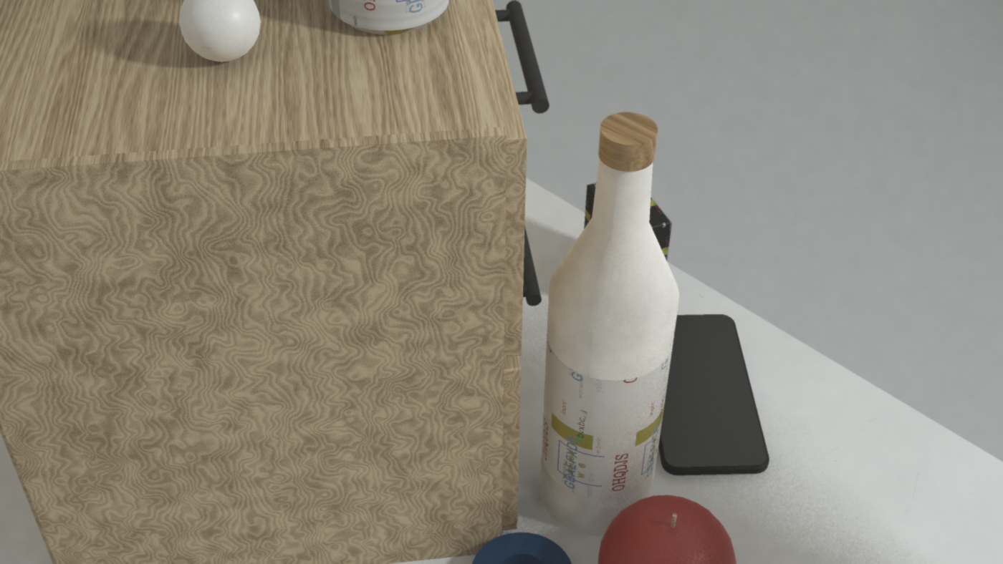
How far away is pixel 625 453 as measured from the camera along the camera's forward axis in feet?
2.50

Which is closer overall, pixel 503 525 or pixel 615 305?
pixel 615 305

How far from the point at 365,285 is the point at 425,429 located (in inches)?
4.69

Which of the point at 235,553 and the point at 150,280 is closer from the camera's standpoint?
the point at 150,280

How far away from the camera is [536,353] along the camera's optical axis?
944 millimetres

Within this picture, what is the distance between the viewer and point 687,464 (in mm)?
852

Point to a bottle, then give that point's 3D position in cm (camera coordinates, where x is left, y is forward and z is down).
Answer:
(608, 343), at (-6.1, 69.7, 3.5)

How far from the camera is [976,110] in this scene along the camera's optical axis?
7.752 feet

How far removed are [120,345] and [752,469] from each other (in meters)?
0.44

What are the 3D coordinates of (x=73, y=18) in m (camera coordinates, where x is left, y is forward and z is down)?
(0.230, 0.663, -0.142)

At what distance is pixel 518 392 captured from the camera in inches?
28.43

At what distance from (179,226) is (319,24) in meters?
0.14

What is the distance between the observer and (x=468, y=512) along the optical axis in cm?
77.5

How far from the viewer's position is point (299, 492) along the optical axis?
0.74 metres

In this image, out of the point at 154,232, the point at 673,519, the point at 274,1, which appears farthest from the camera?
the point at 673,519

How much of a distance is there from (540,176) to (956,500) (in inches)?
55.85

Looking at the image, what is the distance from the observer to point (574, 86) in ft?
7.92

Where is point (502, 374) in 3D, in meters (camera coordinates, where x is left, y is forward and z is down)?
(-0.001, 0.695, 0.052)
